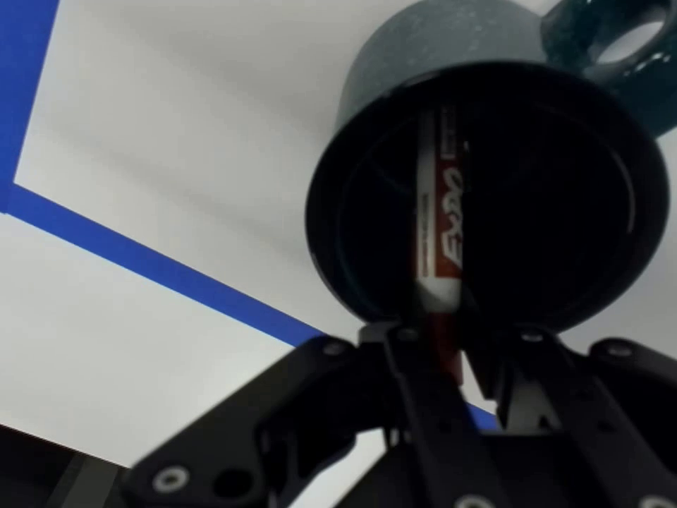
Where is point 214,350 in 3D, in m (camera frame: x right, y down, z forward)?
(-0.081, 0.063, 0.339)

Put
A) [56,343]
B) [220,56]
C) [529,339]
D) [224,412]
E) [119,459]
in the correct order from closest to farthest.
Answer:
[224,412] < [529,339] < [220,56] < [56,343] < [119,459]

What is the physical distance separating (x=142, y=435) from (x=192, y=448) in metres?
0.368

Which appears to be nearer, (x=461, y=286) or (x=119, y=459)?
(x=461, y=286)

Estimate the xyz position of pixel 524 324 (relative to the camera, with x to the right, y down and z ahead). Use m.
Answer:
(0.047, 0.018, 0.132)

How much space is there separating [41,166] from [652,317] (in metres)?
0.335

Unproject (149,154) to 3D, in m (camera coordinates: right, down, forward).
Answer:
(-0.091, -0.048, 0.250)

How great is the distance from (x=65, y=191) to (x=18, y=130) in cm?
3.5

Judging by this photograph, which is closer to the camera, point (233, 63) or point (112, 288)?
point (233, 63)

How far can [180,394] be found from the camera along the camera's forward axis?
0.373 m

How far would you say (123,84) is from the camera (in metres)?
0.228

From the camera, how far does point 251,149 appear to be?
0.244m

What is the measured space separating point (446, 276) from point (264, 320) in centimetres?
17.8

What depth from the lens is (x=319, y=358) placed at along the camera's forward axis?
0.379ft

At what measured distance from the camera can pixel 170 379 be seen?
36.3cm

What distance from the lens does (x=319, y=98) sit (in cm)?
22.5

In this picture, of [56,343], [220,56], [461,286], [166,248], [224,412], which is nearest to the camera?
[224,412]

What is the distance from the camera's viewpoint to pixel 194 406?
1.253 ft

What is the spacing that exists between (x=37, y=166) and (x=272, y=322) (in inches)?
5.94

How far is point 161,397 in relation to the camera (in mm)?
377

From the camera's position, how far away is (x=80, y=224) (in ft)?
0.917

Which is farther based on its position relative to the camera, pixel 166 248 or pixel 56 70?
pixel 166 248

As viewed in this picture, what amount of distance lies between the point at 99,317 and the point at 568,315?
0.276 metres
